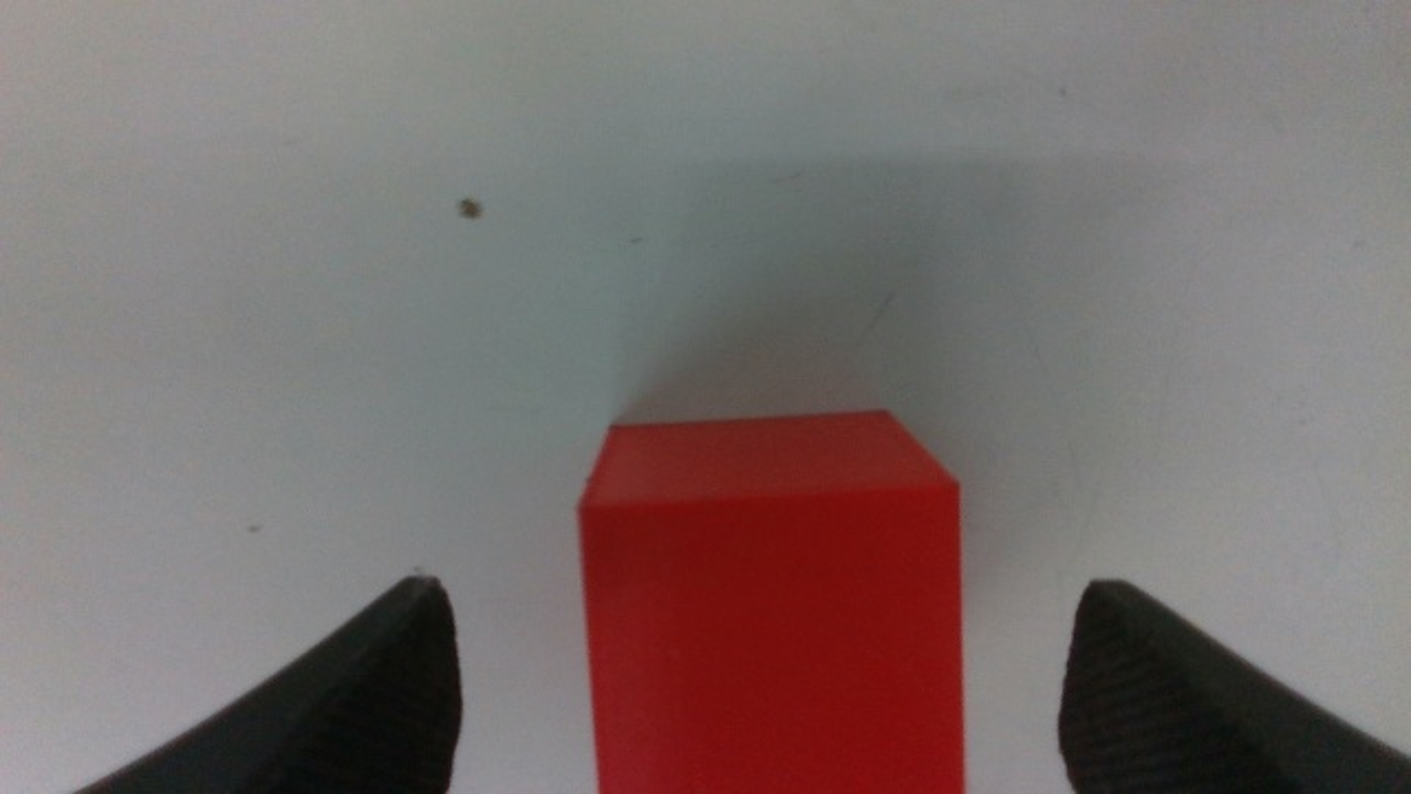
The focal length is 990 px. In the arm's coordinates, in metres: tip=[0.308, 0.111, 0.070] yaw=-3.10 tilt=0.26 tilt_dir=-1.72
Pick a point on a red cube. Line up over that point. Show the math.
Red cube: pixel (772, 526)
Going straight down, the gripper lands at: (750, 661)
Gap right in the image ~ 0.003 m
Gap up in the image ~ 0.017 m
Image right, in the arm's axes = (cos(yaw), sin(yaw)) = (cos(-3.10), sin(-3.10)) = (-0.999, -0.042)
Image up, in the arm's axes = (-sin(yaw), cos(yaw)) = (0.042, -0.999)
Move = gap right * image right + gap up * image up = 0.003 * (-0.999, -0.042) + 0.017 * (0.042, -0.999) = (-0.002, -0.017) m
New position = tip + move = (0.308, 0.111) + (-0.002, -0.017) = (0.306, 0.094) m
Distance to move = sqrt((-0.002)**2 + (-0.017)**2) = 0.017 m
Lined up before the move (within 0.02 m)? 0.017 < 0.02, so yes
